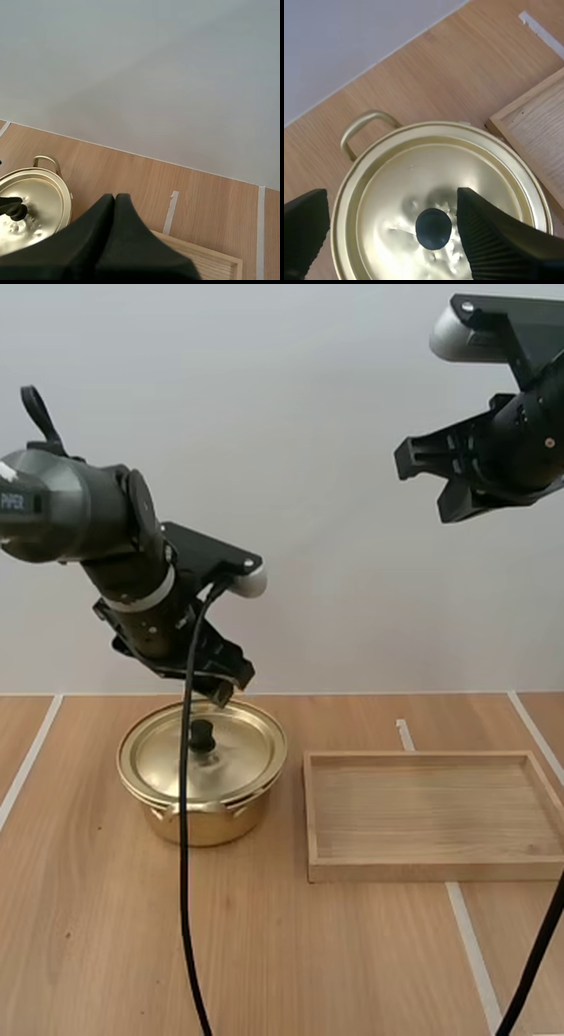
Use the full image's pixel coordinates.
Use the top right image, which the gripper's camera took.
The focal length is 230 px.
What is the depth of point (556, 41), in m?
0.269
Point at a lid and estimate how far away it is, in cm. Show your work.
Position in the image: (401, 183)
Endpoints: (335, 201), (545, 201)
Span in pixels = 545 - 335 = 210 px
True span: about 16.3 cm
Depth = focal length * true span / span in pixels = 230 * 16.3 / 210 = 17.9 cm
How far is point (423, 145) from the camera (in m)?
0.194
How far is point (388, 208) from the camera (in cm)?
18.3
